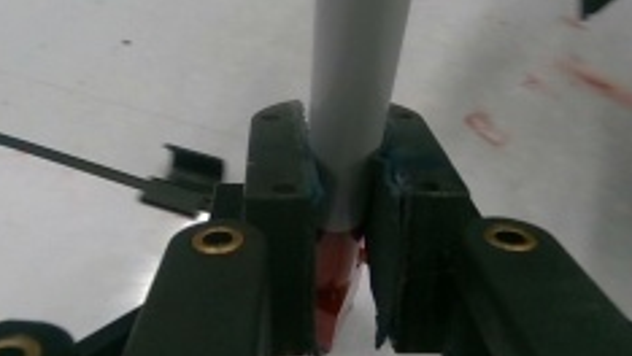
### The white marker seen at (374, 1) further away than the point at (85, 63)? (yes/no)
No.

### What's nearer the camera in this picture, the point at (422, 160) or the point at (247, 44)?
point at (422, 160)

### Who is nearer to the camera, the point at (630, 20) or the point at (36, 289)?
point at (36, 289)

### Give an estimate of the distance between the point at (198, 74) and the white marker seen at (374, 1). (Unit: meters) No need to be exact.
0.12

